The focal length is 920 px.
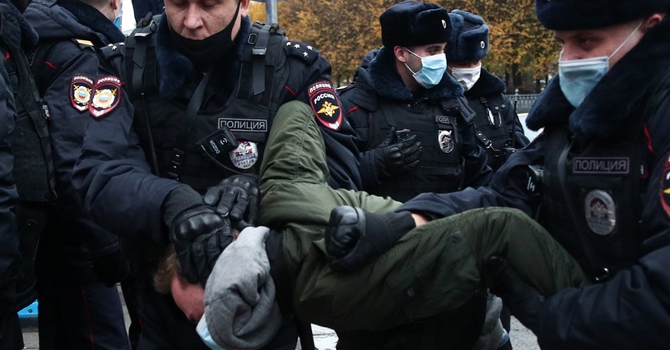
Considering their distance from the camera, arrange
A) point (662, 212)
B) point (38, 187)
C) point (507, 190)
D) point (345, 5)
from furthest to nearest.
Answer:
1. point (345, 5)
2. point (38, 187)
3. point (507, 190)
4. point (662, 212)

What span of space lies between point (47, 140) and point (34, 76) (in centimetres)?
48

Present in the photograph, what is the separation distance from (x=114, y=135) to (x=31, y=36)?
114 cm

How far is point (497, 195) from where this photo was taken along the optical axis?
8.50 feet

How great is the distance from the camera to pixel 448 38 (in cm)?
482

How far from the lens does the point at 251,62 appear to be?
290 cm

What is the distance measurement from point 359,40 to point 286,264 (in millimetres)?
37678

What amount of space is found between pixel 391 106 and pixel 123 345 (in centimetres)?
178

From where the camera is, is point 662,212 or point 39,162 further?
point 39,162

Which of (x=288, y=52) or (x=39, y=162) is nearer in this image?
(x=288, y=52)

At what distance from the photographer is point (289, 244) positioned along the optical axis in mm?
2246

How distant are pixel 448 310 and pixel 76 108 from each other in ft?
5.82

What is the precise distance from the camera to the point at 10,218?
316 cm

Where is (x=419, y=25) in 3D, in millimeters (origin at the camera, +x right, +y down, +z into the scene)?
(428, -760, 4706)

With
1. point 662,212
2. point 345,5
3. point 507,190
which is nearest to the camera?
point 662,212

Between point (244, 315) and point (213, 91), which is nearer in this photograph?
point (244, 315)

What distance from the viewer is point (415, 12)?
4772 mm

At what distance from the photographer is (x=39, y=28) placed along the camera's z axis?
3.96 metres

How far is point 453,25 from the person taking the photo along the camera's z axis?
18.0 ft

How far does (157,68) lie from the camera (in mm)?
2914

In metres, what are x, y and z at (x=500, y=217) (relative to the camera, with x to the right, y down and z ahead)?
(0.39, 0.10, 2.17)

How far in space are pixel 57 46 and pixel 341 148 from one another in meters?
1.68

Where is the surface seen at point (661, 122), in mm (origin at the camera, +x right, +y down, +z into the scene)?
(730, -117, 2100)
